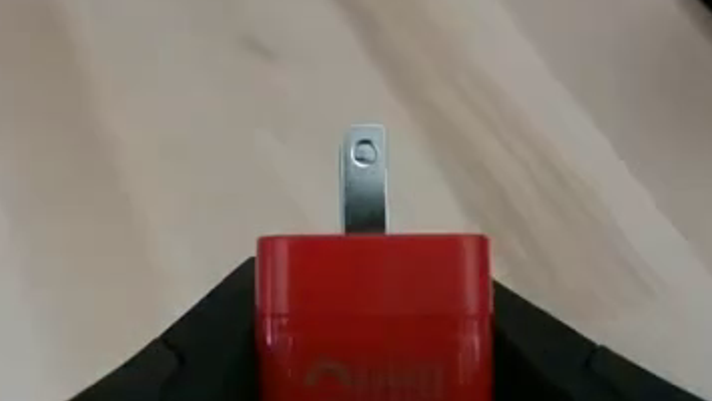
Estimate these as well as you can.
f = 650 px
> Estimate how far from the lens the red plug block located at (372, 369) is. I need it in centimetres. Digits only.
7.3
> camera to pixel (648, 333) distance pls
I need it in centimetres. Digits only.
17.8
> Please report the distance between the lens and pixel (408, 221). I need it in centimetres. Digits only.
19.7
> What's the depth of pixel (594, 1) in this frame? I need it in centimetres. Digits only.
20.8
